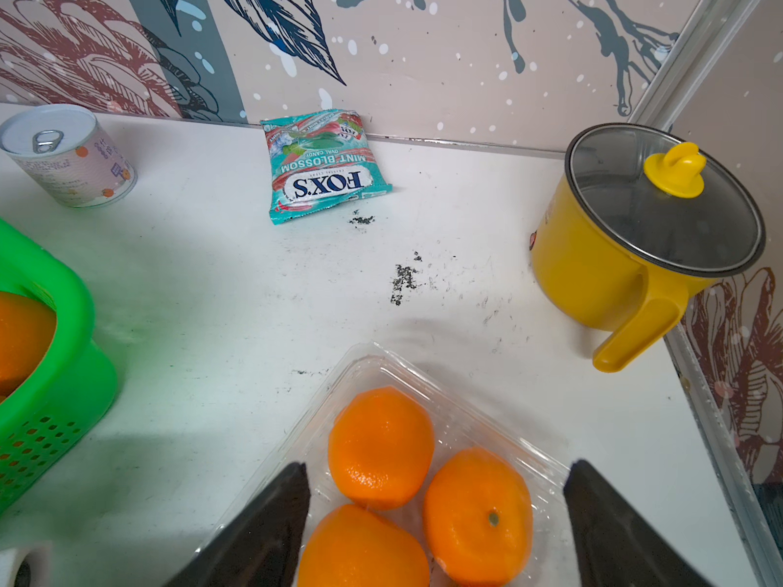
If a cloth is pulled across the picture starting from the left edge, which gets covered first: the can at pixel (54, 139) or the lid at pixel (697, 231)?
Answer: the can
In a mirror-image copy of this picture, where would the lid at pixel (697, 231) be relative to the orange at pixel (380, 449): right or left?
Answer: left
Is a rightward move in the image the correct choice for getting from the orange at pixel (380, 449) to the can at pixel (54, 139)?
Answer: no
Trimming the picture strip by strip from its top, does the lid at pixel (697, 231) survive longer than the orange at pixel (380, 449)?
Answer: no
